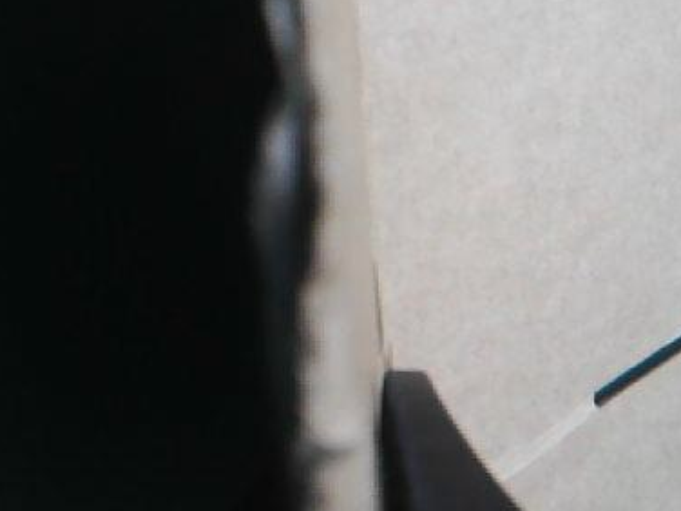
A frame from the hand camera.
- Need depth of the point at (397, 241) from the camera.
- 15.2 cm.
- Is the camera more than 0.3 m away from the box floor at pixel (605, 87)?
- No.
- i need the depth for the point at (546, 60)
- 16.4 cm.
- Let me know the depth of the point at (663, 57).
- 18.7 cm.
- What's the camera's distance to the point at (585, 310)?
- 19.0 cm.
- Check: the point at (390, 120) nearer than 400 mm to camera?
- Yes.
